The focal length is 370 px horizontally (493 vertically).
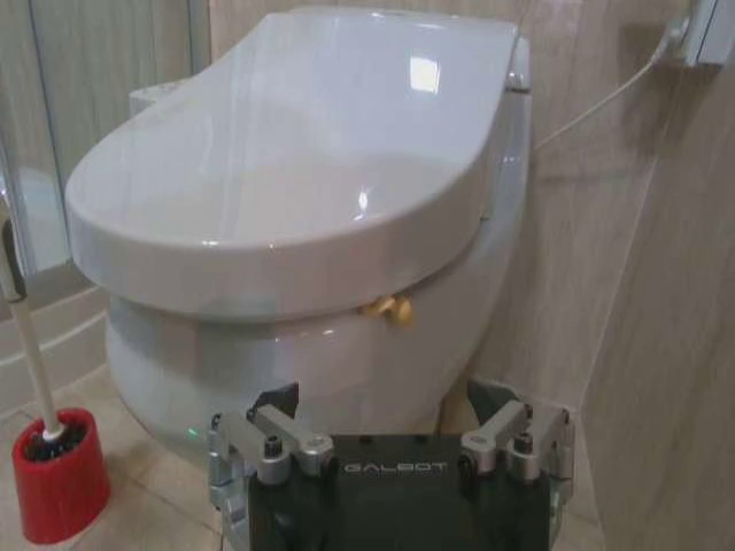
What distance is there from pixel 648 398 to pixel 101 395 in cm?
97.2

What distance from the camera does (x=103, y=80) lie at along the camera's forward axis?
31.92 inches

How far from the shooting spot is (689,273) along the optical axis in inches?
21.64

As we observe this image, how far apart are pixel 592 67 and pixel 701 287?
0.360 m

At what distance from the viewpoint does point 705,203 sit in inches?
21.44

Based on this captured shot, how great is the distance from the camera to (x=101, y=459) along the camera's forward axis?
55.5cm

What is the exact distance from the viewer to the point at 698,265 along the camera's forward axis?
53.0 centimetres

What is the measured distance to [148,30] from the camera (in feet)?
2.878

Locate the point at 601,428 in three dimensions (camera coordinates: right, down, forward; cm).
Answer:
(46.9, 22.5, 74.6)

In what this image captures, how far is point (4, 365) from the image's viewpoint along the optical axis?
69.2 cm

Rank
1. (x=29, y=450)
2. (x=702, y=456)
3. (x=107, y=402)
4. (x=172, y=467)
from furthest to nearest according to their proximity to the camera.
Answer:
(x=107, y=402) > (x=172, y=467) > (x=29, y=450) > (x=702, y=456)

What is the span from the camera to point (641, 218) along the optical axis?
69.7cm

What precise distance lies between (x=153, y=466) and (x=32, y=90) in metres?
0.571

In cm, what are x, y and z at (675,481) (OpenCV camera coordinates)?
(40.3, 19.9, 48.4)

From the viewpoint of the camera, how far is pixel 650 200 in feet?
2.252

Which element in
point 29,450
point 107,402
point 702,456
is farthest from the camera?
point 107,402

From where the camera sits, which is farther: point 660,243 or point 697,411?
point 660,243

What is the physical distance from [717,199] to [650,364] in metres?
0.213

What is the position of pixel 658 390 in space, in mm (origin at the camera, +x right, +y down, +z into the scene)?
(449, 128, 571)

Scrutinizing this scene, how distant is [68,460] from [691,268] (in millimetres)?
917

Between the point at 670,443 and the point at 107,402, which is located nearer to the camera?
the point at 670,443

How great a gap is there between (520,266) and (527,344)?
0.133 m
